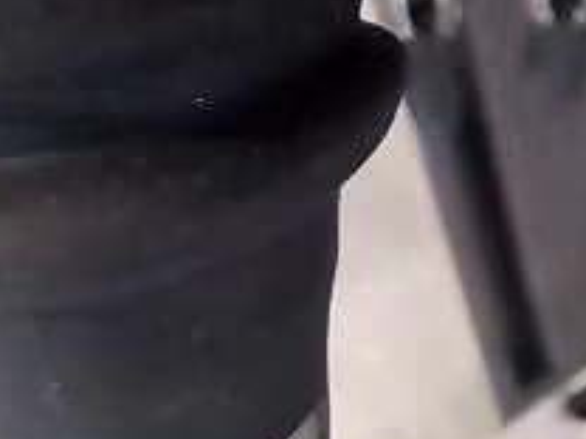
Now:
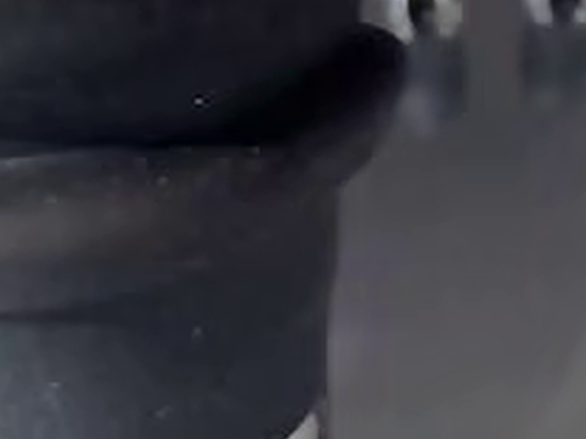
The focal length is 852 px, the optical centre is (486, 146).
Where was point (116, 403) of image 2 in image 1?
on the gripper
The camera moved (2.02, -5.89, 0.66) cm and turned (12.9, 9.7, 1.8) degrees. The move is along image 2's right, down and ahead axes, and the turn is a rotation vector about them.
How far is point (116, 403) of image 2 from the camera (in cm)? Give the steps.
In image 1: it moves with the camera, so can't triangulate
Depth ≈ 6.3 cm
